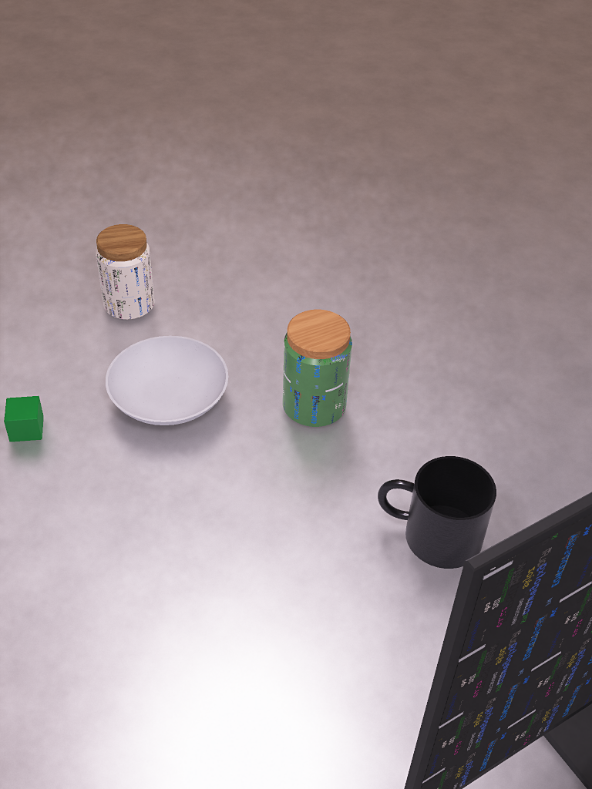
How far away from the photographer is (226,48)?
1867mm

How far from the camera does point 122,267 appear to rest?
1250 mm

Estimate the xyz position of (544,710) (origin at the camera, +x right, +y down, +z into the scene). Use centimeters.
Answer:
(20.2, 25.7, 79.7)

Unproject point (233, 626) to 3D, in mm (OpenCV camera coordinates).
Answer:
(-64, 237, 1001)

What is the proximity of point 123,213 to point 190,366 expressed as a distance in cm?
36.3

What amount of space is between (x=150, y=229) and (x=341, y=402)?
467 millimetres

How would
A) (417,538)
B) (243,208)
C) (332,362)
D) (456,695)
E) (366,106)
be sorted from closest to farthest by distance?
(456,695), (417,538), (332,362), (243,208), (366,106)

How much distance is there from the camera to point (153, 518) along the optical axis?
3.584ft

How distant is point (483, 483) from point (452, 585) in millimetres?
113

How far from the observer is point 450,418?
3.974 feet

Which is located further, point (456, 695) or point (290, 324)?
point (290, 324)

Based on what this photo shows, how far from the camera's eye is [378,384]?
4.097 ft

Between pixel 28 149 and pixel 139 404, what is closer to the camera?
pixel 139 404

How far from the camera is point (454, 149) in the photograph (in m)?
1.640

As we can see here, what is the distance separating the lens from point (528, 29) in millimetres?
1958

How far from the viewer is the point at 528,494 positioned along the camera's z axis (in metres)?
1.132

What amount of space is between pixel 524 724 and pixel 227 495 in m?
0.445
